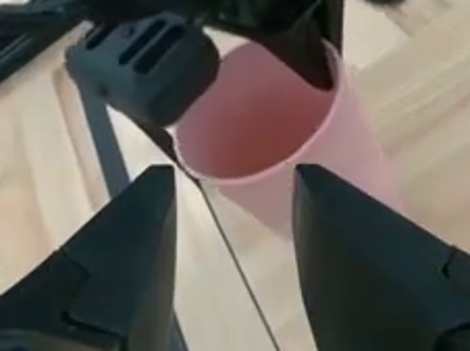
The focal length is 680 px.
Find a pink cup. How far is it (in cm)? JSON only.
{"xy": [265, 123], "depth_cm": 32.9}
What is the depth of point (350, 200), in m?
0.091
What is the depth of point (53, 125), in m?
0.634
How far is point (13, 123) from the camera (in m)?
0.671
